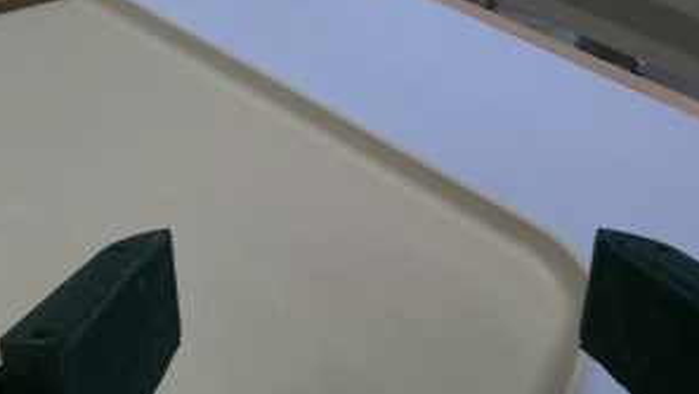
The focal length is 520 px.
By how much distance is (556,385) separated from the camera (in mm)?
163

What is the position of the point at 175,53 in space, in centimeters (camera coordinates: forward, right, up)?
(27.2, -9.2, 7.6)

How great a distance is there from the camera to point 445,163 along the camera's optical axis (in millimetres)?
257

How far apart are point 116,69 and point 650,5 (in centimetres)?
134.4

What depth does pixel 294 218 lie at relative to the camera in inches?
7.99

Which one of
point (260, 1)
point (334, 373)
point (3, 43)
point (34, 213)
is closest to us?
point (334, 373)

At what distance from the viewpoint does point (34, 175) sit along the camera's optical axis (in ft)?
0.623

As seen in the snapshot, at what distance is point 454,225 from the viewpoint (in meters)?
0.219

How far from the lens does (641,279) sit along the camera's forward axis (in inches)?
3.27

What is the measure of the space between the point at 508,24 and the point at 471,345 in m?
0.387

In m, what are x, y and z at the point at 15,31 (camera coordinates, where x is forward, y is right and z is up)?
(0.257, -0.169, 0.083)

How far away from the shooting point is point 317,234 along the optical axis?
19.8 cm

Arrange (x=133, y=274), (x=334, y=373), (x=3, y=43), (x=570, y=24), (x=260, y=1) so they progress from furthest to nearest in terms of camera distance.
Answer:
(x=570, y=24) → (x=260, y=1) → (x=3, y=43) → (x=334, y=373) → (x=133, y=274)

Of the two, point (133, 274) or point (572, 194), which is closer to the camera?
point (133, 274)

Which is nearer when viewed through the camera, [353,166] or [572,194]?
[353,166]

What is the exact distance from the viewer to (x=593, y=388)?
175 millimetres

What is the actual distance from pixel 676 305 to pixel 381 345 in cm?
10.4

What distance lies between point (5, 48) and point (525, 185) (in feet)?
0.859

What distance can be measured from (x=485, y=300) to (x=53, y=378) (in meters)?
0.158

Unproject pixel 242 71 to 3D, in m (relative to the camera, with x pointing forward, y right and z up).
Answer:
(0.260, -0.054, 0.063)

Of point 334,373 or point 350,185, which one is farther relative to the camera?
point 350,185

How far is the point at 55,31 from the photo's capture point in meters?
0.265

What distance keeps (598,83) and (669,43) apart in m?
1.108
